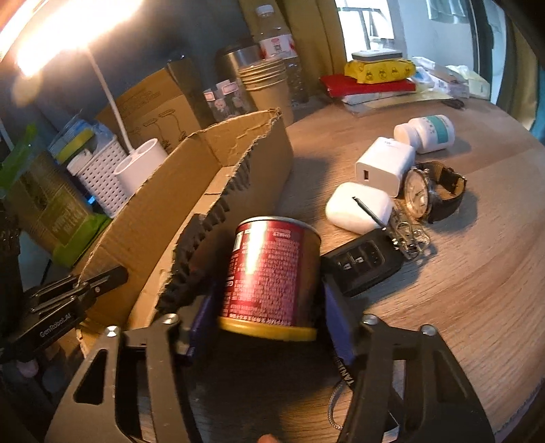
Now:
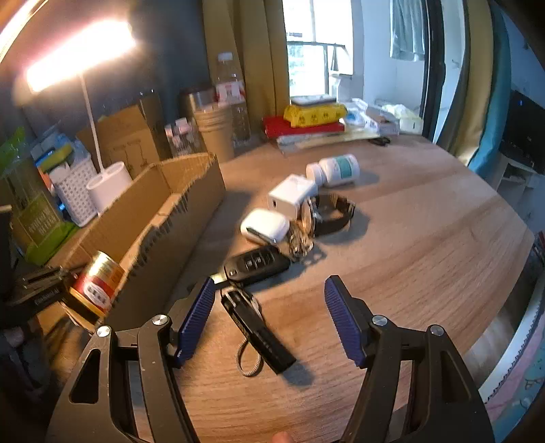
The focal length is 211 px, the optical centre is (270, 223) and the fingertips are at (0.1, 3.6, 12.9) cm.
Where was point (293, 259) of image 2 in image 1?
[407, 256]
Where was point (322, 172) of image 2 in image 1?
[417, 135]
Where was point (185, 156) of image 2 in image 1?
[235, 117]
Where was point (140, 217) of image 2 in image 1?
[180, 201]
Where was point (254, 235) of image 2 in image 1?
[349, 221]
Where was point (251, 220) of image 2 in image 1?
[340, 198]
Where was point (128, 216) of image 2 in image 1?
[164, 201]
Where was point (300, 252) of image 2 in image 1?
[413, 245]
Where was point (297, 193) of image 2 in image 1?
[396, 160]
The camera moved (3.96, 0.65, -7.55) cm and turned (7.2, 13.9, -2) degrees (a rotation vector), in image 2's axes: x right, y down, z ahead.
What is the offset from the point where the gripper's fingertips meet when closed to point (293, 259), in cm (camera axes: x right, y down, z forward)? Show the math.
In image 1: (407, 256)
Lens distortion: too large to triangulate
Depth by eye: about 21.5 cm
Right of the camera = (x - centre x) * depth / focal length = (293 - 270) * 21.5 / 211 = 2.3 cm
Down from the camera = (y - centre y) * depth / focal length = (259 - 223) * 21.5 / 211 = 3.7 cm
From the fingertips = (right, down, depth) - fingertips = (2.3, 3.7, 21.5) - (0.1, 3.6, 12.9) = (2.2, 0.1, 8.6) cm
Between the fingers? no
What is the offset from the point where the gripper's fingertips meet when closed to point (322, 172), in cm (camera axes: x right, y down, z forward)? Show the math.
In image 1: (417, 135)
Lens distortion: too large to triangulate
Depth by eye: about 29.2 cm
Right of the camera: about 7.6 cm
Down from the camera: about -7.2 cm
From the fingertips = (right, down, depth) - fingertips = (7.6, -7.2, 29.2) - (0.1, 3.6, 12.9) = (7.5, -10.8, 16.3) cm
Between the fingers? no
